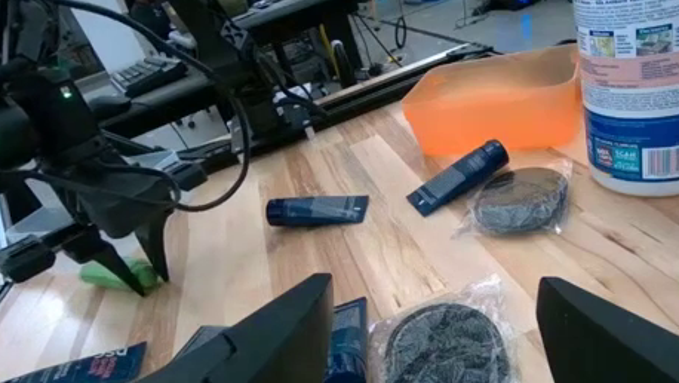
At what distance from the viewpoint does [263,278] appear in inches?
17.72

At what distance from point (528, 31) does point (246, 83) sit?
3.41 m

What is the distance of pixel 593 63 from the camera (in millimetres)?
338

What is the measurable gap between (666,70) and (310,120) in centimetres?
52.9

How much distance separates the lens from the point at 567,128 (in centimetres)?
46.5

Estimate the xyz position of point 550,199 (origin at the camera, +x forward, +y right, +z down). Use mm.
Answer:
(382, 175, 7)

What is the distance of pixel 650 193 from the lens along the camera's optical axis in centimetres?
35.1

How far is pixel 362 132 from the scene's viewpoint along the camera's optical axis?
2.289 ft

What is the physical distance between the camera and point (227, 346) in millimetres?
71

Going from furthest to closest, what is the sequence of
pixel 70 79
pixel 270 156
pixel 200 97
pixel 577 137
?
1. pixel 200 97
2. pixel 270 156
3. pixel 577 137
4. pixel 70 79

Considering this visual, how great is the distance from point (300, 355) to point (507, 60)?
22.39 inches

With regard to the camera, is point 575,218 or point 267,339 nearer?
point 267,339

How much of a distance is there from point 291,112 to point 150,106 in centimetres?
50.4

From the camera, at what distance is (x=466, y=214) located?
1.395 ft

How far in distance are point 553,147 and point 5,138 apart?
1.531ft

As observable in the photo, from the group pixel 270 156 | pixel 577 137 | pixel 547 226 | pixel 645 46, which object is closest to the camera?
pixel 645 46

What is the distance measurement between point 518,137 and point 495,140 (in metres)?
0.04

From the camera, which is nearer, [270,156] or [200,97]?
[270,156]

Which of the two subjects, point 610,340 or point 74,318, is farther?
point 74,318

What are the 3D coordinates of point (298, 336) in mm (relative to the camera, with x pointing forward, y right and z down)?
(80, -7, 24)

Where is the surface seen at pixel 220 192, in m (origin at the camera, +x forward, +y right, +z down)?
(0.678, -0.160, 0.002)

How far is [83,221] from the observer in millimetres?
440

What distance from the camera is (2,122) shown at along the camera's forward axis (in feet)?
1.22
